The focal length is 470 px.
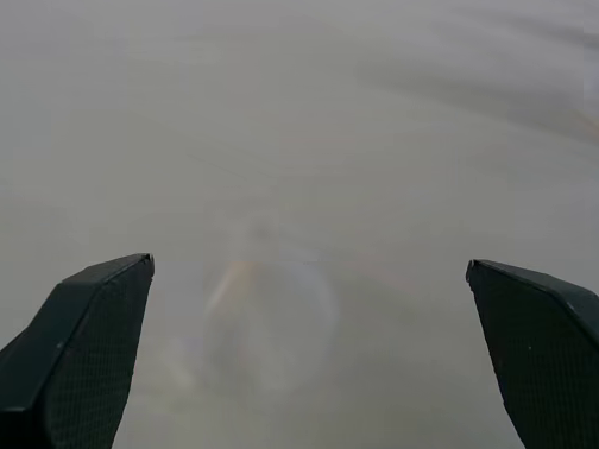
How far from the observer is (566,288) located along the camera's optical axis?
0.076 m

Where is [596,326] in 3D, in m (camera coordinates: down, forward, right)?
(0.014, 0.067, 0.042)

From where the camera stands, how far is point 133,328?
0.279ft

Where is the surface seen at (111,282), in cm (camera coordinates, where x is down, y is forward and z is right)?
(0.9, 7.6, -3.1)

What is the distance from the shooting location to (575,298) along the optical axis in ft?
0.238

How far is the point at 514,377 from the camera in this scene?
8.3 cm

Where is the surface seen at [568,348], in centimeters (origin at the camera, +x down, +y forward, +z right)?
(1.8, 6.9, 3.9)

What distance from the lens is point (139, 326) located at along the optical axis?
8.8 centimetres

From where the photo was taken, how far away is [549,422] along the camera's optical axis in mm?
72

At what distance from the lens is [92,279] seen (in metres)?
0.074

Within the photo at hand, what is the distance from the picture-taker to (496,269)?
0.093 m

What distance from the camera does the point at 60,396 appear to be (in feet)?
0.190
